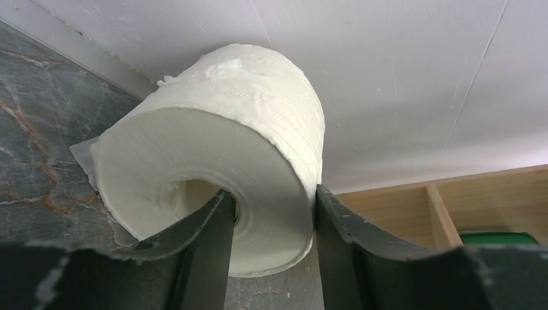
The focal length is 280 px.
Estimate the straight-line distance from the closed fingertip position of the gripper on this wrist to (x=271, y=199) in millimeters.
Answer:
28

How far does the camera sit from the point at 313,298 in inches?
17.08

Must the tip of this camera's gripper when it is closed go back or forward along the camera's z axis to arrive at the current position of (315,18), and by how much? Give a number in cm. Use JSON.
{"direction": "forward", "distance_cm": 3.0}

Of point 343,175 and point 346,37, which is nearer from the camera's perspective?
point 346,37

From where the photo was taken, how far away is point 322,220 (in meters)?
0.118

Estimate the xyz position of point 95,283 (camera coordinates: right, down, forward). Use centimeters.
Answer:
(-2.4, 1.7, 3.7)

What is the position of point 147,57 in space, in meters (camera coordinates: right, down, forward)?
(-0.092, -0.070, 0.195)

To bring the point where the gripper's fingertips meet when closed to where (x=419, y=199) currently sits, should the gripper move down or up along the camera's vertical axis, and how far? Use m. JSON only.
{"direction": "down", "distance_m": 0.058}

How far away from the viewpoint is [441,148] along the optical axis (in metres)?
0.442

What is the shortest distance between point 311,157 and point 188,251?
0.074m

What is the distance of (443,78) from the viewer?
0.257 meters

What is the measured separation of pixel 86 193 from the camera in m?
0.141

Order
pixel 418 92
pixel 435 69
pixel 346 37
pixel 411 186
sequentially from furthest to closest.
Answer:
pixel 411 186, pixel 418 92, pixel 435 69, pixel 346 37

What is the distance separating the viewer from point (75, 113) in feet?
0.470

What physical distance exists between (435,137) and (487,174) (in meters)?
0.144

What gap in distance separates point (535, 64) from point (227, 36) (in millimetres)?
270

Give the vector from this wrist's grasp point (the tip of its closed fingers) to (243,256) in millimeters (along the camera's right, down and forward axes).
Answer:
(-16, 33, -6)

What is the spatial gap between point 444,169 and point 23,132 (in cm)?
62.0

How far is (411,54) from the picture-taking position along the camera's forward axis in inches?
8.70

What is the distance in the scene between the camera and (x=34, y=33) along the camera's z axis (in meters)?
0.137

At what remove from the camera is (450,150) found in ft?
1.491

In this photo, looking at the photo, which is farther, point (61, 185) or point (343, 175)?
point (343, 175)

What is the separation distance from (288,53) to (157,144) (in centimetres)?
13.3

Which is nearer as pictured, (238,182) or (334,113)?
(238,182)

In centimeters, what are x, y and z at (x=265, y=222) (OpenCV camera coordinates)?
(-0.6, 3.1, 13.0)

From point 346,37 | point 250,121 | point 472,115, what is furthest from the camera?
point 472,115

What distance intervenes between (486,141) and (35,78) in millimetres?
527
